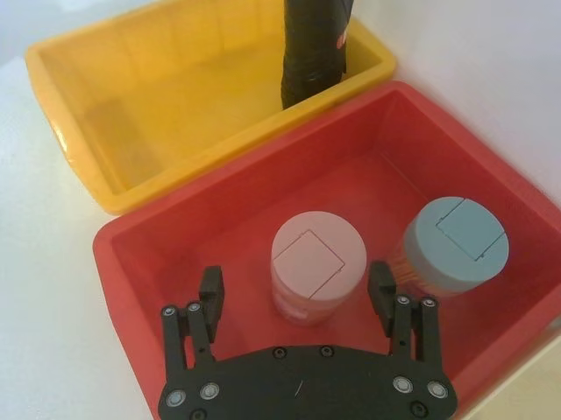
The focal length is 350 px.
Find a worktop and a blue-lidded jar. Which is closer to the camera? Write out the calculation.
Worktop: at (36, 289), depth: about 24.9 cm
Blue-lidded jar: at (456, 250), depth: about 17.7 cm
Compare the depths: 17.7 < 24.9
Answer: blue-lidded jar
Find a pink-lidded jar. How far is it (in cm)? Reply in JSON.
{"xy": [316, 276], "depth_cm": 17.0}
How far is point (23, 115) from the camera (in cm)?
32.6
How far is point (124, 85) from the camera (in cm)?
32.2
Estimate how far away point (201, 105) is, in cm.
32.8
